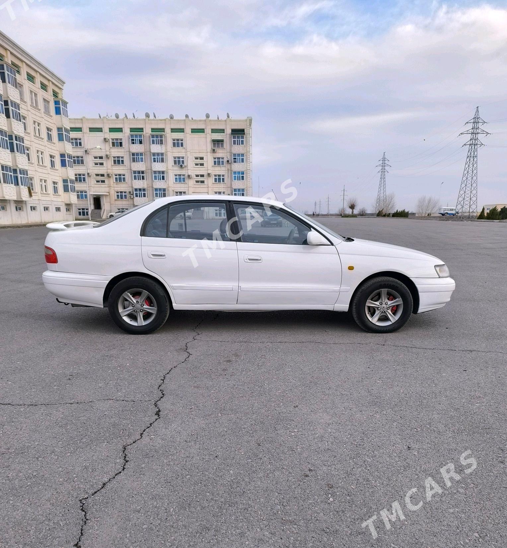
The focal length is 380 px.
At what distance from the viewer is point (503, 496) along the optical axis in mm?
2125

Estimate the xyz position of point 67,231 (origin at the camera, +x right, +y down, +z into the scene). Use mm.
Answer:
(-2372, -543, 4844)

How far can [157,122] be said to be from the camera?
215 feet

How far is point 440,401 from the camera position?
3.17m

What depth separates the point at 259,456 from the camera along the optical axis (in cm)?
245

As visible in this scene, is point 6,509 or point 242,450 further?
point 242,450

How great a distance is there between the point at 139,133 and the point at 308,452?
71532 millimetres

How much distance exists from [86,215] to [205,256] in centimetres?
7177

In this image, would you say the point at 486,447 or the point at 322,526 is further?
the point at 486,447

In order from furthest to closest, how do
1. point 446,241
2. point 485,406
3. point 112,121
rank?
1. point 112,121
2. point 446,241
3. point 485,406

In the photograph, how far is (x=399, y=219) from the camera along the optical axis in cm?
5791

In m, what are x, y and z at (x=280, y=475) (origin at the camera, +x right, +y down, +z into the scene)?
(0.16, 1.21, 2.28)

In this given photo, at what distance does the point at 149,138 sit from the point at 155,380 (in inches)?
2724

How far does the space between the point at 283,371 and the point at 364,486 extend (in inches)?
62.9

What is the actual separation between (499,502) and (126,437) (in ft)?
7.54

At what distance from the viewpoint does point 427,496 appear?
2143 mm

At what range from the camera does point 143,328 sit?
15.6 ft

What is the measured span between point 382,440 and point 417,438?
0.25 m

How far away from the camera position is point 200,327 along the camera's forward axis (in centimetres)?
512

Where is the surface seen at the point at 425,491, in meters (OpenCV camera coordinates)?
(0.98, 1.24, 2.17)

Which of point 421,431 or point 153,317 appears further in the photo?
point 153,317

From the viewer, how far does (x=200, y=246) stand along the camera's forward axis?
15.4ft

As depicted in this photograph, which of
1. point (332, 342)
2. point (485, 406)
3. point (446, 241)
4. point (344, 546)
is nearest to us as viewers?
point (344, 546)
